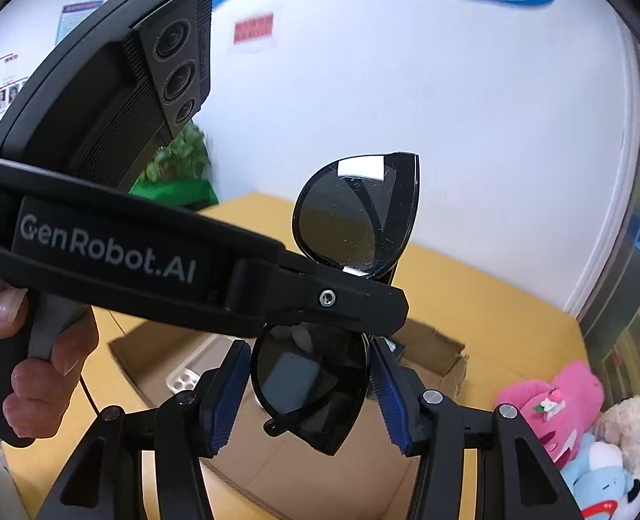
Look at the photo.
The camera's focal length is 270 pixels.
In this photo, of pixel (489, 251) and the sunglasses at pixel (308, 386), the one closer to the camera is the sunglasses at pixel (308, 386).
Comparing how far pixel (361, 178) and pixel (511, 206) are from the camera, the nearer is pixel (361, 178).
The yellow table at pixel (484, 303) has a depth from the camera of 60 cm.
The distance between the camera and pixel (147, 111) comes out to 7 cm.
From the viewpoint of this photo, pixel (369, 145) is 79 cm away.
In the real scene, pixel (361, 178) and the sunglasses at pixel (308, 386) are separated by 11 cm, point to point.
